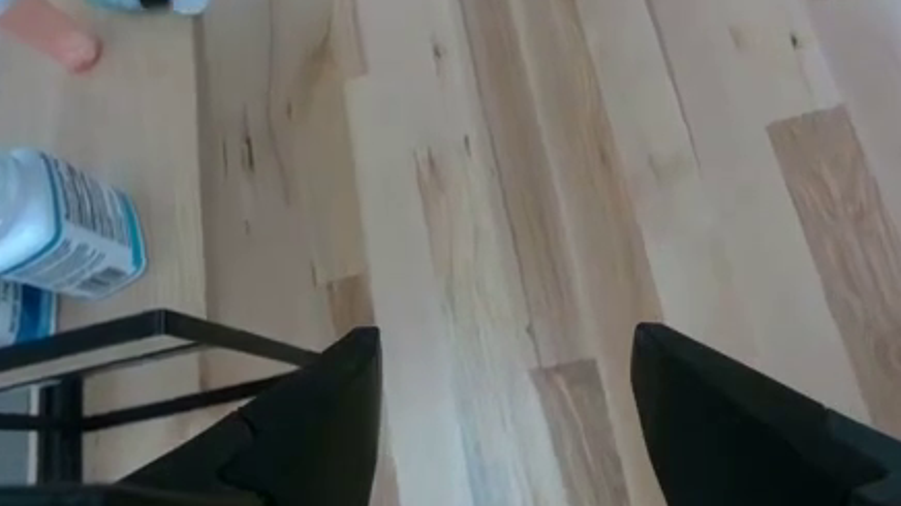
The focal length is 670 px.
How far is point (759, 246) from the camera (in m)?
0.387
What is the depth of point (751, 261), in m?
0.385
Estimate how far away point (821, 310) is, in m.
0.369
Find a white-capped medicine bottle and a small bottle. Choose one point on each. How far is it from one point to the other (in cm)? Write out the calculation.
White-capped medicine bottle: at (9, 203), depth ≈ 25.3 cm
Small bottle: at (36, 23), depth ≈ 33.2 cm
Offset across the image ≈ 10.2 cm
Depth offset = 33.2 − 25.3 = 7.9 cm
Distance = √(offset across the image² + depth offset²) = √(10.2² + 7.9²) = 12.9 cm
